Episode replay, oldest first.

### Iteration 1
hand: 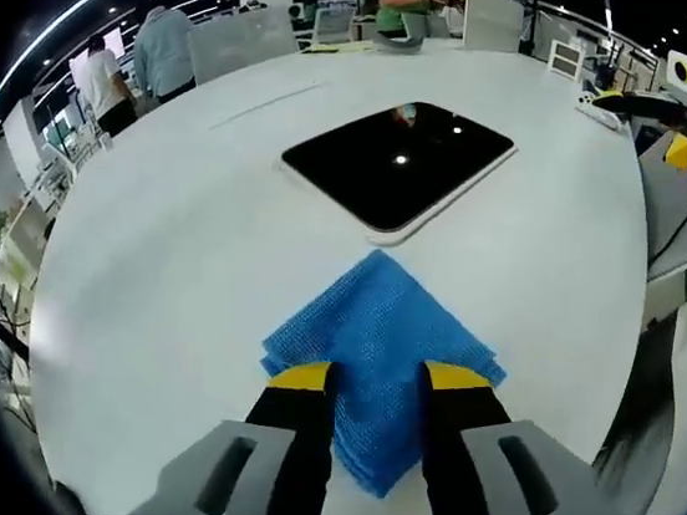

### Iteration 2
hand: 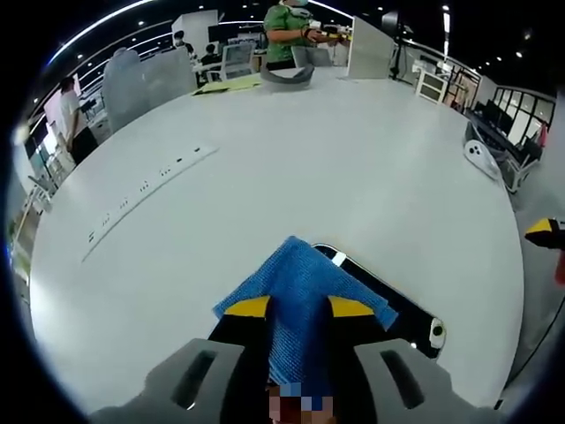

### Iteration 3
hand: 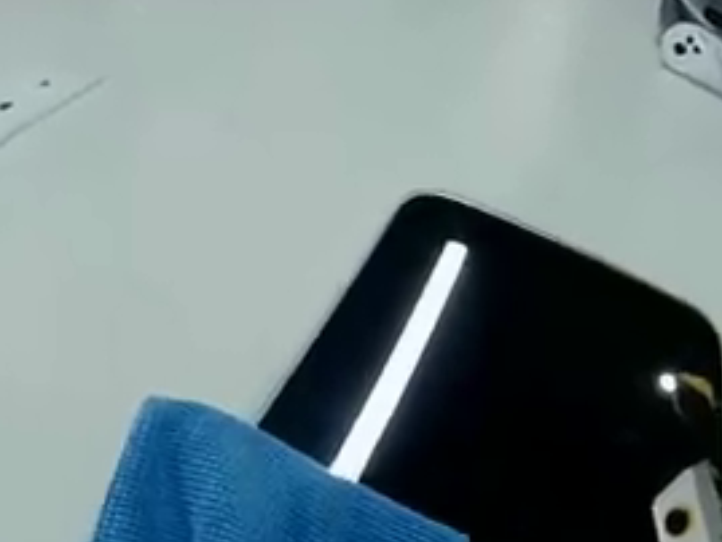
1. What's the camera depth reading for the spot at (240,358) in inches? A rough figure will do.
Depth: 7 inches.
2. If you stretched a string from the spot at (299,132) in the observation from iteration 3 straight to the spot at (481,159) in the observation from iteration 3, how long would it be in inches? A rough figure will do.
Best guess: 4 inches.
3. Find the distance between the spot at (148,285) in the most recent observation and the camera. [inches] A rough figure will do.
It's about 8 inches away.
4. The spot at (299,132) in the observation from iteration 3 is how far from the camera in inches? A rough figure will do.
I'd say 11 inches.
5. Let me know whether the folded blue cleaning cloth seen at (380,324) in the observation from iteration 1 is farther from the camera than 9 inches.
No.
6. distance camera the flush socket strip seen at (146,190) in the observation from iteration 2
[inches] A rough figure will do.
About 8 inches.
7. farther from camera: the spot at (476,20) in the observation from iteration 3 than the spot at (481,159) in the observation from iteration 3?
Yes.
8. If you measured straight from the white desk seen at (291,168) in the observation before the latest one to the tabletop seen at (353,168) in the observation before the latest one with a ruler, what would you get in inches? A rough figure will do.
Estimated: 3 inches.
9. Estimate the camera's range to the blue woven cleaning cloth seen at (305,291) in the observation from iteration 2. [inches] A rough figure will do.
Approximately 5 inches.
